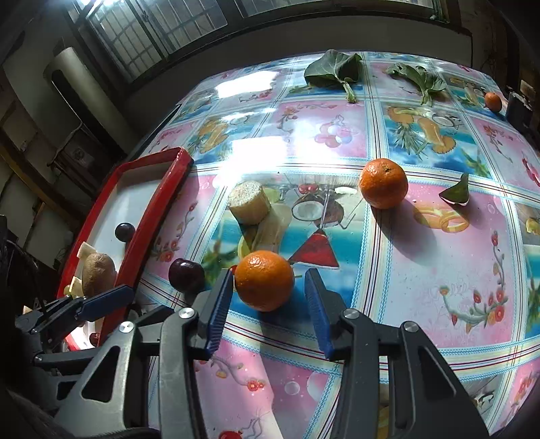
Input: Estimate the distance between the camera and the spot at pixel <203, 226>. Tell me briefly.
Output: Estimated at 185mm.
Input: How far does the camera sit from the spot at pixel <314, 241>? Tell me briefly.
Output: Depth: 142mm.
Input: Next, the distance between the spot at pixel <184, 178> and the spot at pixel <314, 241>. Tell me briefly.
Output: ~184mm
Input: Depth estimate for the spot at pixel <244, 127>, please. Tell me briefly.
Output: Roughly 258mm.
Input: I'm trying to figure out if the spot at pixel <207, 110> or the spot at pixel <184, 178> is closer to the camera. Which? Tell me briefly.
Output: The spot at pixel <184, 178> is nearer the lens.
Input: Checking: how far is the spot at pixel <186, 210> from my camera right now? Tell me briefly.
Output: Approximately 206mm.
Input: Checking: how far is the spot at pixel <244, 127> from the spot at pixel <186, 210>? Tell me briefly.
Output: Roughly 137mm in a straight line.
Input: Along the viewing direction, how far away is the spot at pixel <166, 61>? Tell me briefly.
Output: Roughly 1054mm from the viewpoint.
